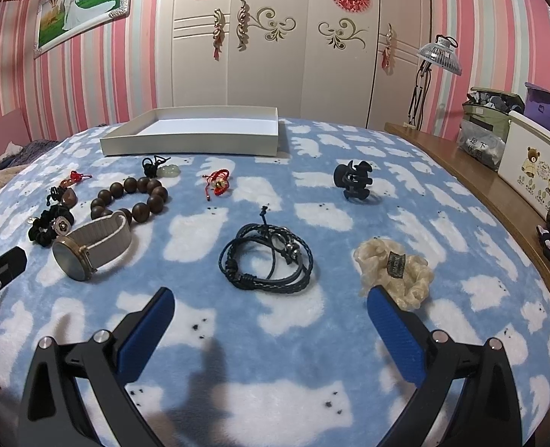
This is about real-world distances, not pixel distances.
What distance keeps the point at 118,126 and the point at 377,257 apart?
673 millimetres

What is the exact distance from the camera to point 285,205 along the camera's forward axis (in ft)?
0.815

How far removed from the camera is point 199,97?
3.557ft

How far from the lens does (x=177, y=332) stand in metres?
0.127

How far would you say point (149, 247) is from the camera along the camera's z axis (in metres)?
0.180

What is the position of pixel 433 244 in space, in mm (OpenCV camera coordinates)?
(172, 24, 211)

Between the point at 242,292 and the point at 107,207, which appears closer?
the point at 242,292

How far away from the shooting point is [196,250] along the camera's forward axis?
185 millimetres

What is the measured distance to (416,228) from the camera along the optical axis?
0.232 meters

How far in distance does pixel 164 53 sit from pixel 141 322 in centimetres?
137.0

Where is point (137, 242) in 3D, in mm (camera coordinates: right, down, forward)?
(-123, 17, 184)

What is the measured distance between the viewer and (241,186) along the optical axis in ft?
0.894

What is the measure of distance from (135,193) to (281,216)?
0.595ft

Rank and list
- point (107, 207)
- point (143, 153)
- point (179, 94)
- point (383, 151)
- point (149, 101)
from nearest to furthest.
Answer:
point (107, 207)
point (143, 153)
point (383, 151)
point (179, 94)
point (149, 101)

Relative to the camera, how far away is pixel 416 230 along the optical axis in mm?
230

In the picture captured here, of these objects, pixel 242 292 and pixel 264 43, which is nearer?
pixel 242 292

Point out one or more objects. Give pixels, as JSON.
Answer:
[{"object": "braided bracelet", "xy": [267, 258]}]

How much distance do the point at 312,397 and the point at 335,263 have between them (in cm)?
11.0
